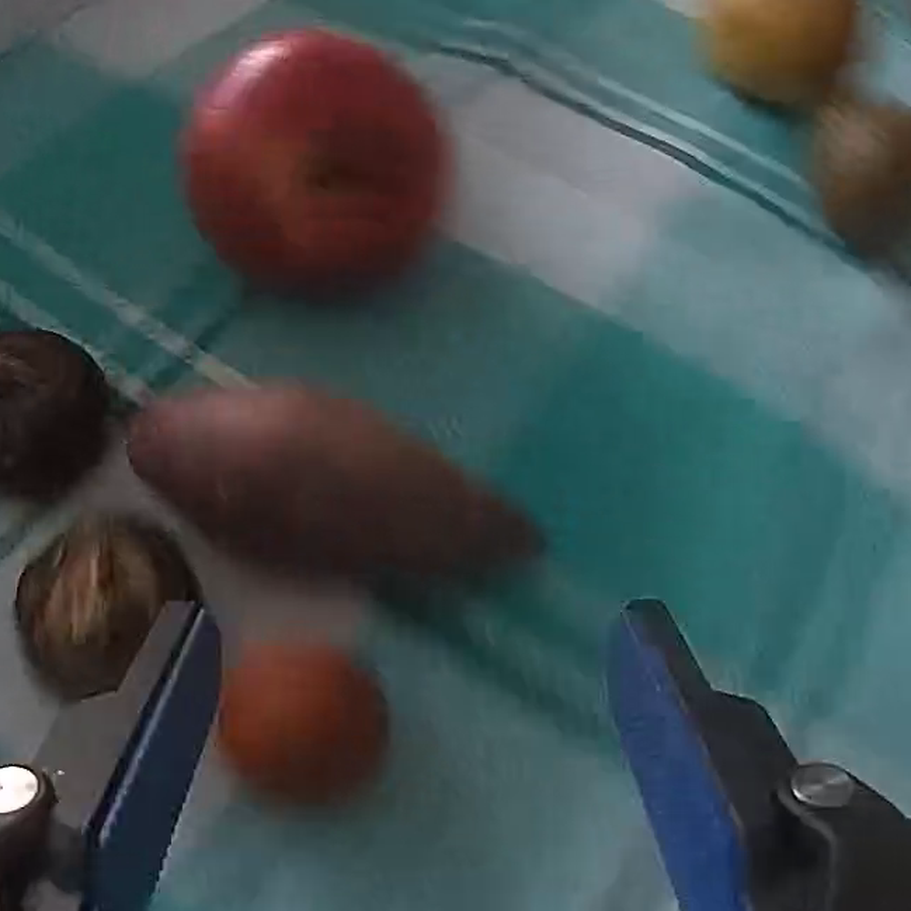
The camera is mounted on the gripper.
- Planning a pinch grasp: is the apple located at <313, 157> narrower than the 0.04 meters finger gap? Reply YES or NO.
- NO.
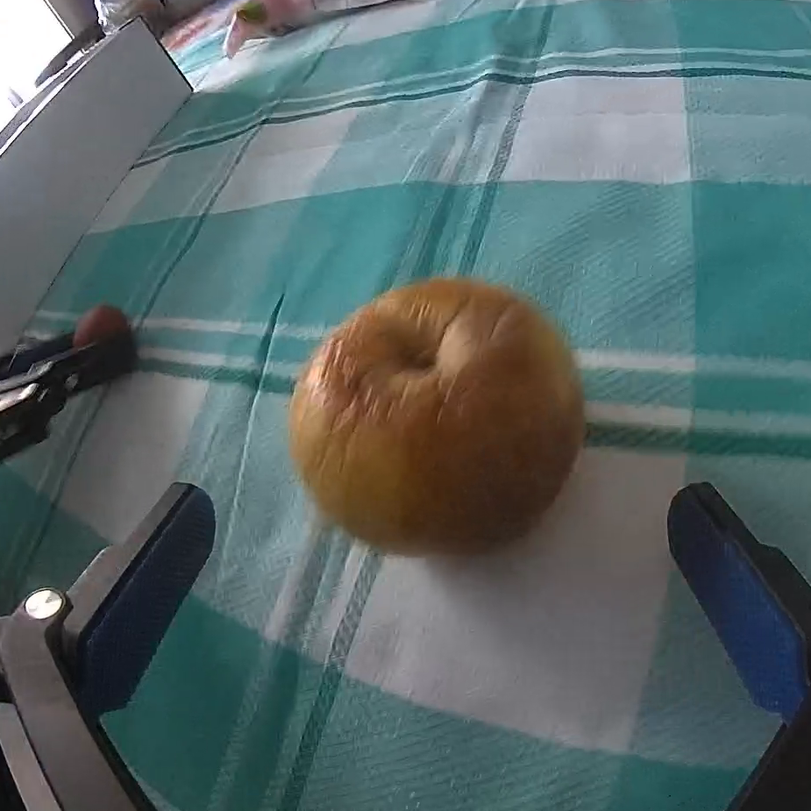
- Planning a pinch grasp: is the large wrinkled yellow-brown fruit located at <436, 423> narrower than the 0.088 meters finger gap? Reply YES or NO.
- YES.
